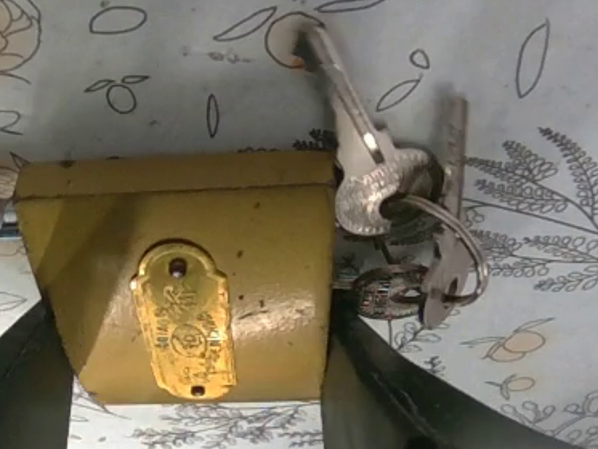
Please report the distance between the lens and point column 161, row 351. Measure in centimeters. roughly 12.5 cm
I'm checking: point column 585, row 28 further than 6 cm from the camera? yep
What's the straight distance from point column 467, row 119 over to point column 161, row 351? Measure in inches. roughly 2.6 in
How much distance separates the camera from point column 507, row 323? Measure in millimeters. roughly 160 mm
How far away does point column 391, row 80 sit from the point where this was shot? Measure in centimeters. roughly 10.8 cm
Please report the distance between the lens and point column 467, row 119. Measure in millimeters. roughly 114 mm
